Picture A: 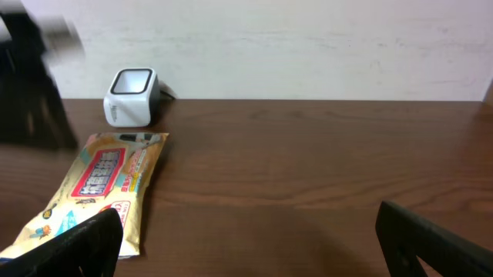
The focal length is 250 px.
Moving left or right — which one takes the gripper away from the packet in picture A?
right
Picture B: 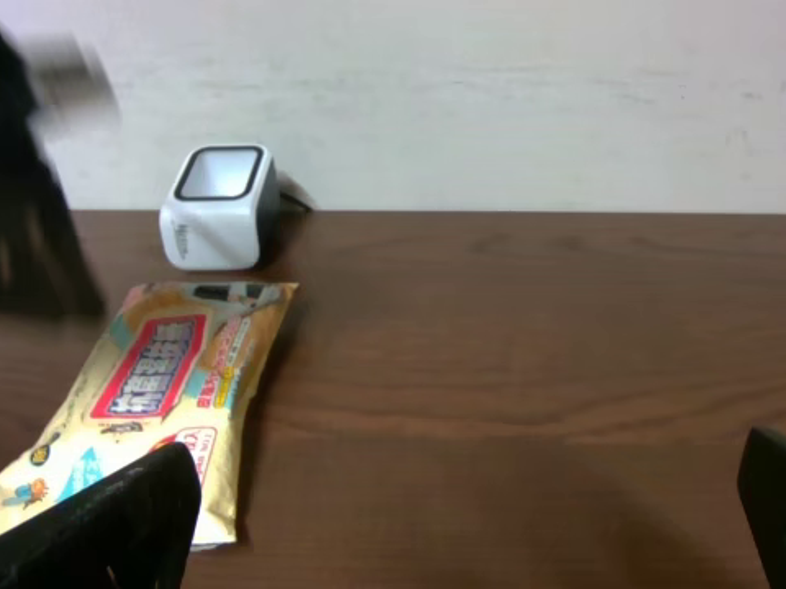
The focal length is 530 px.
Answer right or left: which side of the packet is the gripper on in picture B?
right
